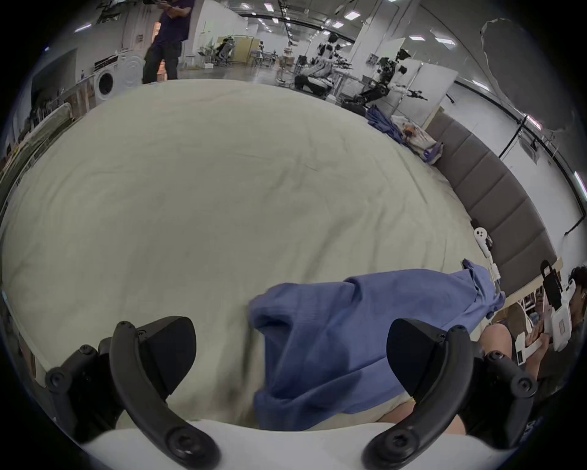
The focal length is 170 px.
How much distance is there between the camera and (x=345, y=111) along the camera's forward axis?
74.8cm

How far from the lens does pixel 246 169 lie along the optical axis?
23.3 centimetres

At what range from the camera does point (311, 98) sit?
2.256ft

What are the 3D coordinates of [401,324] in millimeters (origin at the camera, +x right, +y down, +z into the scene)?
(58, 47, 74)

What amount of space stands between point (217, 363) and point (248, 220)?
14.3 cm

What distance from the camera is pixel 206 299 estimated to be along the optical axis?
129 mm

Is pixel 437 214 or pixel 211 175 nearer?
pixel 211 175

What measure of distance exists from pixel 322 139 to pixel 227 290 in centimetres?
38.9

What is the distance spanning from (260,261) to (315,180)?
6.44 inches

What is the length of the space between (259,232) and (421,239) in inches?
11.70

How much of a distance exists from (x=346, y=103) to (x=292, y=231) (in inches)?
105.36

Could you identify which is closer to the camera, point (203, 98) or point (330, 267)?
point (330, 267)

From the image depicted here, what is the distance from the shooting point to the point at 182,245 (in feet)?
0.480

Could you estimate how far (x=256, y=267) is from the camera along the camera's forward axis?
159mm

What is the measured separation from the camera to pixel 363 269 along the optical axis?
0.195 metres

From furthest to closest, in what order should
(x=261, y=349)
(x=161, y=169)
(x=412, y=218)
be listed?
(x=412, y=218) > (x=161, y=169) > (x=261, y=349)

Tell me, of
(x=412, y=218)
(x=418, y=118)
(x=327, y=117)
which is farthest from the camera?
(x=418, y=118)

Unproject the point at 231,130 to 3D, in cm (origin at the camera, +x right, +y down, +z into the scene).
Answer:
(-12.2, -20.7, 28.9)

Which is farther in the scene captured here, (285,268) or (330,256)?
(330,256)

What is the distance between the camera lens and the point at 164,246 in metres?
0.139

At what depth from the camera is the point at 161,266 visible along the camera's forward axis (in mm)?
129

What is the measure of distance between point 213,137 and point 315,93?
3.948m

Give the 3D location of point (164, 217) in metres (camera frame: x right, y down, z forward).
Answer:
(-0.140, -0.020, 0.155)
